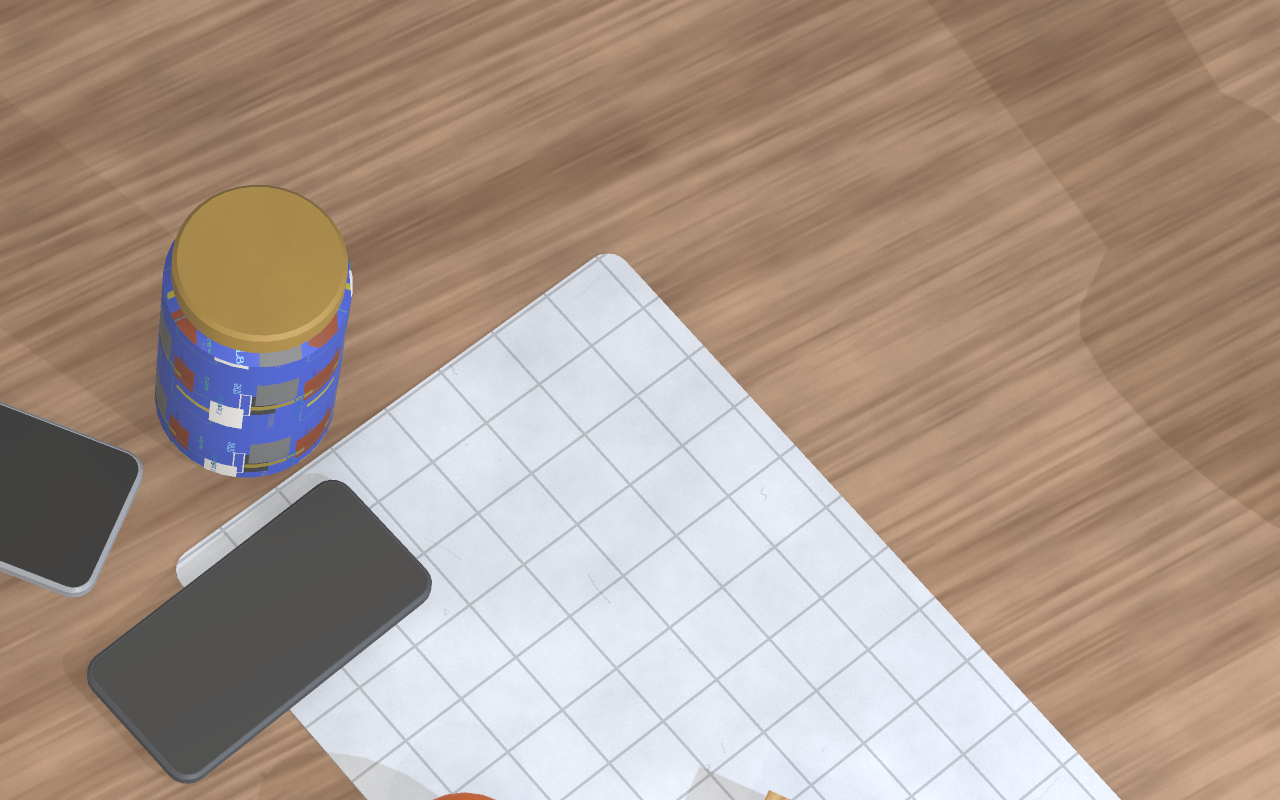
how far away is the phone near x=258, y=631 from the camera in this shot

Around 1.97 m

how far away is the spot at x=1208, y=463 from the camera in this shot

Around 2.07 m

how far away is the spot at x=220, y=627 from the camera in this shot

Around 1.96 m

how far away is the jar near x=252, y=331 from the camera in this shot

Around 1.88 m

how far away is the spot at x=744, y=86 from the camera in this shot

Around 2.13 m

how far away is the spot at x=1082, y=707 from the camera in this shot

Around 2.01 m

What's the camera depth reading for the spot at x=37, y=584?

Around 1.97 m

